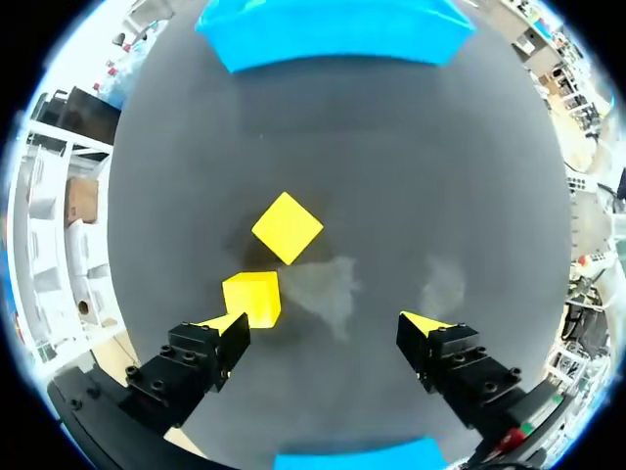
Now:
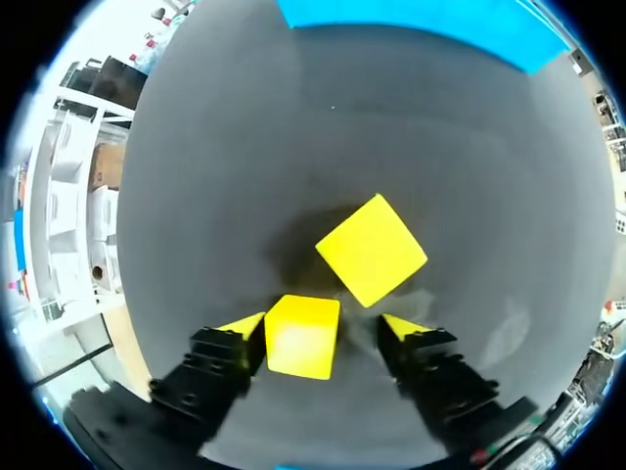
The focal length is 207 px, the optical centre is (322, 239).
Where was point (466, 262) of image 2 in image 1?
[377, 231]
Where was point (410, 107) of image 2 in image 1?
[318, 123]
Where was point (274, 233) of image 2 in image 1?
[231, 231]
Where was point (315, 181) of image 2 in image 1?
[254, 191]
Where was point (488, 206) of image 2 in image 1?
[391, 185]
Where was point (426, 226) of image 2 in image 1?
[337, 209]
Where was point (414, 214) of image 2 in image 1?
[326, 202]
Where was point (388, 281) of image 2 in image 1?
[301, 246]
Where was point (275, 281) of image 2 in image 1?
[238, 268]
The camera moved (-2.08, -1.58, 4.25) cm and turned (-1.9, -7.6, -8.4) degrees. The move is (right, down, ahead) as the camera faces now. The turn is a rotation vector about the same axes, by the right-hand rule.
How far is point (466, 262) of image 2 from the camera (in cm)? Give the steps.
In image 1: (377, 231)
Lens distortion: too large to triangulate
Depth by eye ~ 9.3 cm
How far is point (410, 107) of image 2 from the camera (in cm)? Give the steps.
In image 1: (318, 123)
Lens distortion: too large to triangulate
Depth by eye ~ 9.1 cm
